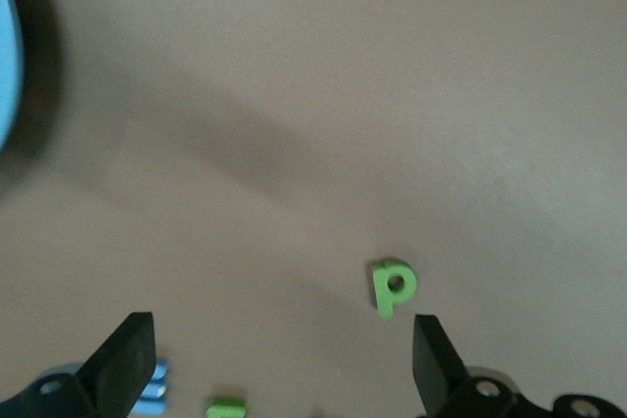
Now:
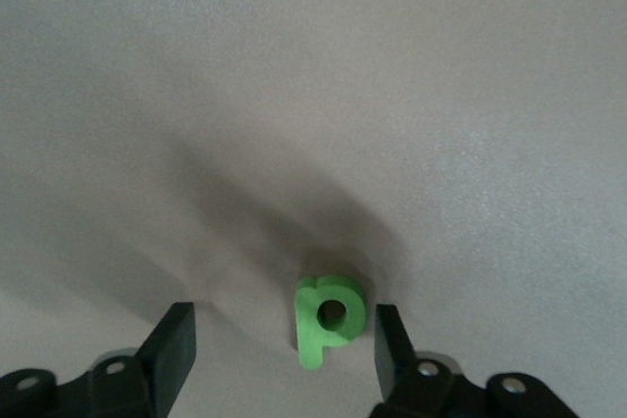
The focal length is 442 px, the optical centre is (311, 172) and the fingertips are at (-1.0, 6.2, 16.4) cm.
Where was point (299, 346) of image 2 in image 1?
[378, 305]
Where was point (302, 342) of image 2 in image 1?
[380, 302]
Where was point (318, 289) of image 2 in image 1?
[386, 268]
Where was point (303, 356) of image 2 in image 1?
[381, 311]
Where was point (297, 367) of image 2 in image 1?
[377, 318]
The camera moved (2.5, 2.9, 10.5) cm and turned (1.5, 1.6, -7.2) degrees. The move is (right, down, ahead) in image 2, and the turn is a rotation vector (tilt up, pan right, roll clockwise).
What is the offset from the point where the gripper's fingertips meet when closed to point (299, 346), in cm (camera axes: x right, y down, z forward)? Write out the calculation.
In image 1: (378, 305)
Lens distortion: small
Without the rotation = (378, 305) rotated by (-1.5, -1.6, 7.2) degrees = (348, 324)
Shift in x = 348 - 299 = 49 px
Pixels from centre = 348 - 311 = 37 px
Depth = (focal length * move right - pixels from centre * move ahead) / shift = (442 * 2.5 - 37 * 10.5) / 49 = (1105 - 388.5) / 49 = 716.5 / 49 = 14.6 cm
Right of the camera = (x - centre x) * depth / focal length = (299 - 311) * 14.6 / 442 = -0.4 cm
Down from the camera = (y - centre y) * depth / focal length = (346 - 172) * 14.6 / 442 = 5.7 cm
Offset = (right, down, depth) - fingertips = (-0.4, 5.7, 14.6) - (-1.0, 6.2, 16.4) = (0.6, -0.5, -1.8) cm
Is that point where the fingertips would close? yes
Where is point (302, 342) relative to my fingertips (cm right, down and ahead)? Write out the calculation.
In image 1: (380, 302)
Lens distortion: small
Without the rotation = (380, 302) rotated by (-1.5, -1.6, 7.2) degrees = (350, 321)
Shift in x = 350 - 302 = 48 px
Pixels from centre = 350 - 311 = 39 px
Depth = (focal length * move right - pixels from centre * move ahead) / shift = (442 * 2.5 - 39 * 10.5) / 48 = (1105 - 409.5) / 48 = 695.5 / 48 = 14.5 cm
Right of the camera = (x - centre x) * depth / focal length = (302 - 311) * 14.5 / 442 = -0.3 cm
Down from the camera = (y - centre y) * depth / focal length = (342 - 172) * 14.5 / 442 = 5.6 cm
Offset = (right, down, depth) - fingertips = (-0.3, 5.6, 14.5) - (-1.0, 6.2, 16.4) = (0.7, -0.6, -1.9) cm
Is that point where the fingertips would close? yes
